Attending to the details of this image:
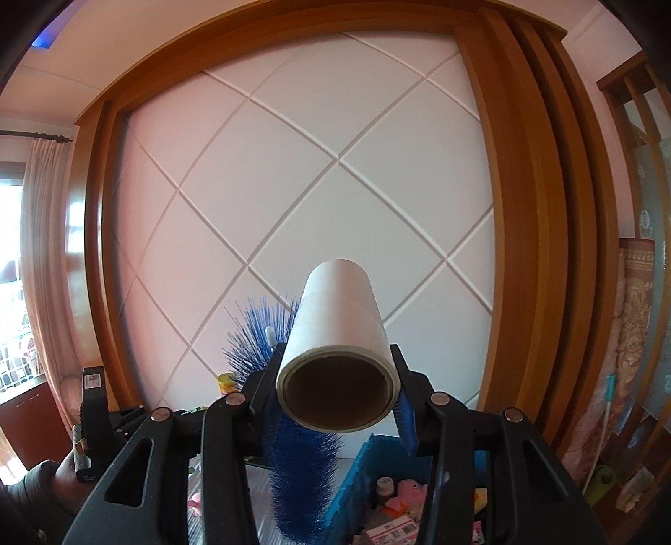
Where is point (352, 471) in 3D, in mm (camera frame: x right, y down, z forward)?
(41, 417, 463)

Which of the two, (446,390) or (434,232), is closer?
(434,232)

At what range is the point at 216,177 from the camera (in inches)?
29.87

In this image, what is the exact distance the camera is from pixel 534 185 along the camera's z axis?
498mm

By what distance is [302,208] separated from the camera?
2.391 ft

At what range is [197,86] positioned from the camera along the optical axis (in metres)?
0.719

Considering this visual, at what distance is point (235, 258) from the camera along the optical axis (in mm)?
787

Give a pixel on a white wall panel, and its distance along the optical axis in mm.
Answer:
(294, 189), 724 mm

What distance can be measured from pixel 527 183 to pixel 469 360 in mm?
554

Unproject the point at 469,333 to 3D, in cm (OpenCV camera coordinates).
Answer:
(40.9, 15.1, 69.8)

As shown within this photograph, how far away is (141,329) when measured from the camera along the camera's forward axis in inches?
36.07

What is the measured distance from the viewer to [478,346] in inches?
27.46

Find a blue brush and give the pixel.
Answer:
(304, 482)

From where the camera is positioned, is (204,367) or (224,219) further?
(204,367)

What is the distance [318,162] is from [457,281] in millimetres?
532

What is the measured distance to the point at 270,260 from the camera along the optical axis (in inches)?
30.22

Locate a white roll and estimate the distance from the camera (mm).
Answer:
(338, 348), 84 mm

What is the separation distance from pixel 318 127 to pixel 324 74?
0.217 meters

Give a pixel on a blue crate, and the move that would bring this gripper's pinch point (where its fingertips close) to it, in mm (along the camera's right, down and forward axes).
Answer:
(357, 474), offset (47, 374, 316)

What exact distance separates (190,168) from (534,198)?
110.7 cm

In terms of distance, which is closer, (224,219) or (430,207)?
(430,207)
